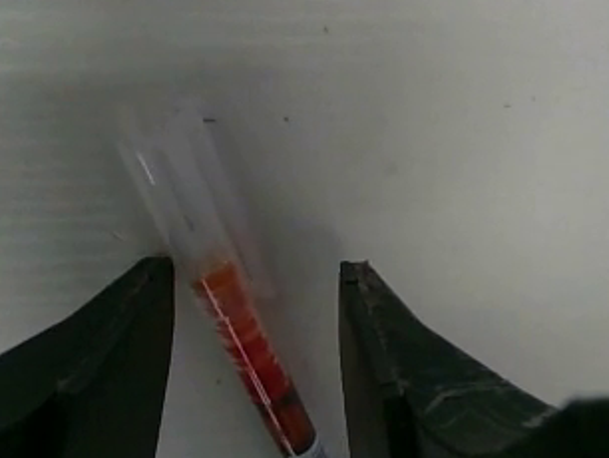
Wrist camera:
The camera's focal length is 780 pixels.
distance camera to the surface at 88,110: 13 cm
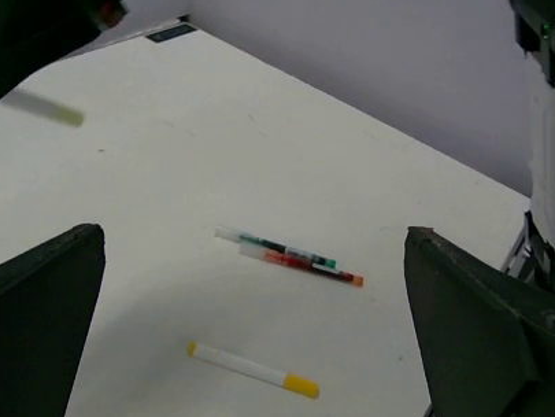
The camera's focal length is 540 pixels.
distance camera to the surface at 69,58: 83 cm
